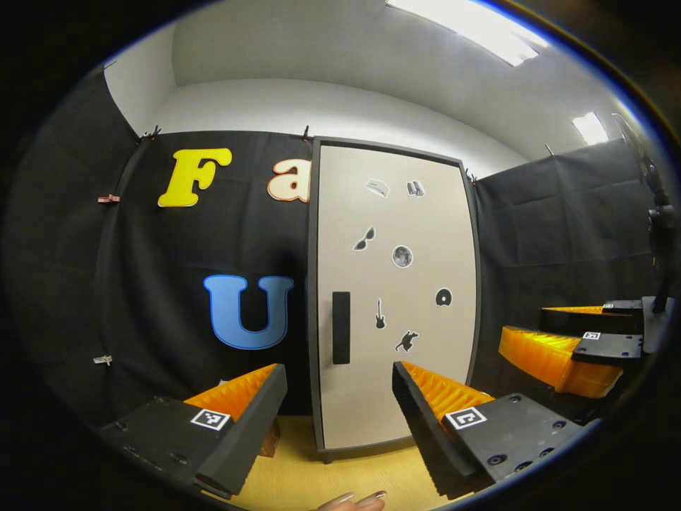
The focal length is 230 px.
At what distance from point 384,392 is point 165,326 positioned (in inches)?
30.76

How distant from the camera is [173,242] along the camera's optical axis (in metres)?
0.69

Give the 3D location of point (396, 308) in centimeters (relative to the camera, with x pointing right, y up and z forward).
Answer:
(10.6, -11.2, 40.7)

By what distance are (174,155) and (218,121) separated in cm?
34.3

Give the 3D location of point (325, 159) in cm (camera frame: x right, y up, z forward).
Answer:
(-3.1, 23.5, 45.0)

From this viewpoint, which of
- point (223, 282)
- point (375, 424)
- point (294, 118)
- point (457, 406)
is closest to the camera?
point (457, 406)

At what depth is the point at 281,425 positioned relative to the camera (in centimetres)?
56.6

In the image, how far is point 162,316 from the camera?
625 millimetres

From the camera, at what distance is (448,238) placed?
44.8 centimetres

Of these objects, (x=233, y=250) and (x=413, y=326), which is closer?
(x=413, y=326)

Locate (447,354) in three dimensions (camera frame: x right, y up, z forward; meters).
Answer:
(0.236, -0.245, 0.414)

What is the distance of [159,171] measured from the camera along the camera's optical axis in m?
0.70

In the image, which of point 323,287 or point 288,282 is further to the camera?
point 288,282

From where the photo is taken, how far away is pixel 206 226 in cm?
75.9

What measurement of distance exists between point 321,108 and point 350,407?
154.5cm

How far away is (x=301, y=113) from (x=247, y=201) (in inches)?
28.63

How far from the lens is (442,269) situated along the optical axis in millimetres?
435

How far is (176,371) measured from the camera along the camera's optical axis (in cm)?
60.1

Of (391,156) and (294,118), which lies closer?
(391,156)

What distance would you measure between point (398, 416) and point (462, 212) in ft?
1.82

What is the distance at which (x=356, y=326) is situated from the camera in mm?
390

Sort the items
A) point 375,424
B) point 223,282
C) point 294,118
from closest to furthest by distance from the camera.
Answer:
1. point 375,424
2. point 223,282
3. point 294,118

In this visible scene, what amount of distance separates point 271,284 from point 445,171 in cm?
71.3
